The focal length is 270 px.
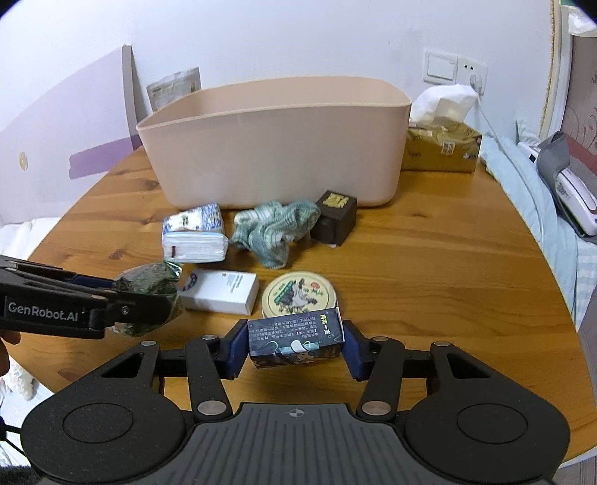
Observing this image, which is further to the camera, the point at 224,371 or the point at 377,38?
the point at 377,38

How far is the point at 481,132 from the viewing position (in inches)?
22.49

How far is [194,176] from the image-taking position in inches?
10.71

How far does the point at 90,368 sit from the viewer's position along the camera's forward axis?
0.178 metres

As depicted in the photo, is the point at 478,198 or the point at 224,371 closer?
the point at 224,371

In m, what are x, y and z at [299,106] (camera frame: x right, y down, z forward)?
(0.003, -0.128, 0.204)

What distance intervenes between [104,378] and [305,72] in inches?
28.24

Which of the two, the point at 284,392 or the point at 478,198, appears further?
the point at 478,198

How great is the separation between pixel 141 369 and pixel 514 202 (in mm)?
453

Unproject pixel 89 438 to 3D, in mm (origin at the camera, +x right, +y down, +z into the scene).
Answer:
(-43, 37, 37)

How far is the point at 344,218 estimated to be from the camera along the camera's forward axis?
24.2cm

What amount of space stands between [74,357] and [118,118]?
72.9cm

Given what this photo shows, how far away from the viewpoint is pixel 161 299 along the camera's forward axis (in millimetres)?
155

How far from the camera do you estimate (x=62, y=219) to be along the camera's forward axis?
0.369 m

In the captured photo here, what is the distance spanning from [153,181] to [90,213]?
12.4cm

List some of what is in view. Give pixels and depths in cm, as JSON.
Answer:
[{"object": "small dark printed box", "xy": [295, 338], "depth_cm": 12.8}, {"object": "white box", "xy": [220, 291], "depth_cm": 20.7}, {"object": "beige plastic bin", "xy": [276, 149], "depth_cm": 23.9}, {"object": "round tin", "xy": [299, 293], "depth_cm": 19.6}, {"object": "dark cube box", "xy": [334, 220], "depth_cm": 23.8}, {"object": "gold tissue box", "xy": [440, 149], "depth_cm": 32.1}]

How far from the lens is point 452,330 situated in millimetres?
183

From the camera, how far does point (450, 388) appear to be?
0.195 ft
